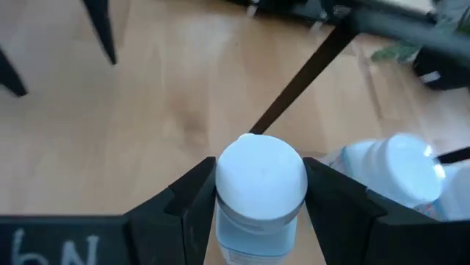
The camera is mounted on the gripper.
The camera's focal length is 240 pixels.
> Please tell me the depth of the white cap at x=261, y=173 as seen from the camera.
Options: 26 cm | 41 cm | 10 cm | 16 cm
10 cm
